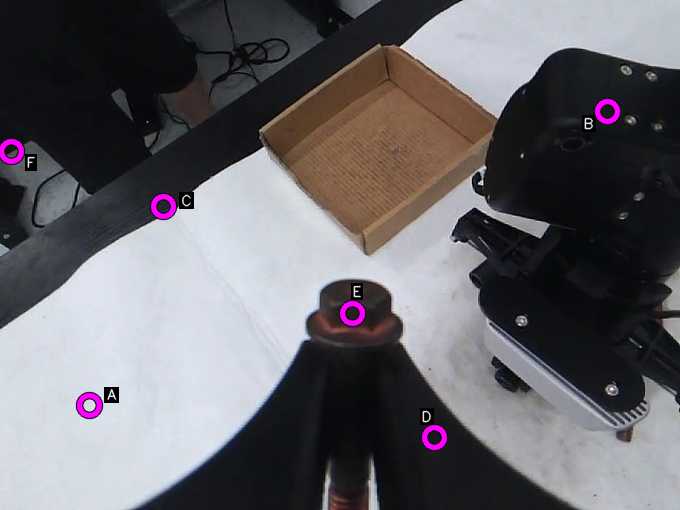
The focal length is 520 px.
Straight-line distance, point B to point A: 415 mm.
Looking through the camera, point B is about 187 mm away.
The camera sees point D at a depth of 78 mm.
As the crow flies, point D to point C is 472 mm.
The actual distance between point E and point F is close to 1717 mm.
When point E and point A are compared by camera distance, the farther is point A.
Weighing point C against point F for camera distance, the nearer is point C.
